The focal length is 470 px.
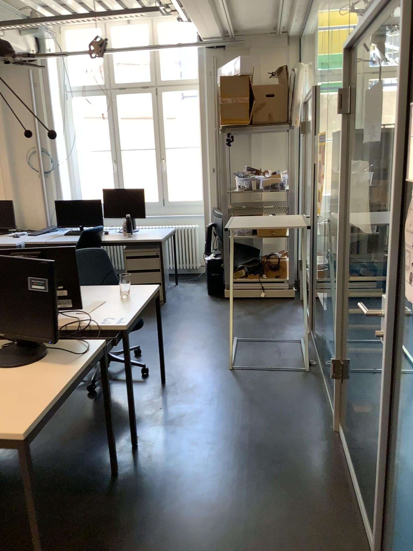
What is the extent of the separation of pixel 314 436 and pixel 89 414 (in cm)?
140

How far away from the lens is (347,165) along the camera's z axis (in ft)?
7.79

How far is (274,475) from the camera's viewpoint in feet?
7.81

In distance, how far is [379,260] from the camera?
2.85 metres

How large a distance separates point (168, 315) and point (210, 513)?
2.85 metres

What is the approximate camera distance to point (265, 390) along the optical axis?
3262mm

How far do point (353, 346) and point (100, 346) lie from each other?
1.36m

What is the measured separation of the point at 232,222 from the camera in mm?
3271

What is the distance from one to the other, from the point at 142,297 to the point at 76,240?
588 mm

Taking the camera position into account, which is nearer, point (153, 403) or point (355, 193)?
point (355, 193)

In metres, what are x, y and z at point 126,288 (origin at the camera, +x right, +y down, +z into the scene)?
(-0.55, 0.09, 3.23)

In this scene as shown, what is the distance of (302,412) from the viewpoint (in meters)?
2.96

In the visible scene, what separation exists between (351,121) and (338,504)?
72.1 inches

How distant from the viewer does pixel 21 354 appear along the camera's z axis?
2143 mm

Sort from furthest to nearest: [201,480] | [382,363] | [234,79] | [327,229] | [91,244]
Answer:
[234,79], [327,229], [91,244], [201,480], [382,363]

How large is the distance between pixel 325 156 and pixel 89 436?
272 cm

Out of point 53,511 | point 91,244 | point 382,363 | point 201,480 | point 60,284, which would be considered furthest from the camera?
point 91,244

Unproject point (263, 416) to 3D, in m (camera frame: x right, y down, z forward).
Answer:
(0.35, 0.88, 2.93)

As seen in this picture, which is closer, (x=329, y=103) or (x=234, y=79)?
(x=329, y=103)

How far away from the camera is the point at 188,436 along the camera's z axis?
274 cm

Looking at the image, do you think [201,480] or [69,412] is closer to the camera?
[201,480]

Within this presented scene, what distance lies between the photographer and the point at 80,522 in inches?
83.4

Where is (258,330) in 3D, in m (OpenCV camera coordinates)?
(0.49, 0.51, 4.38)
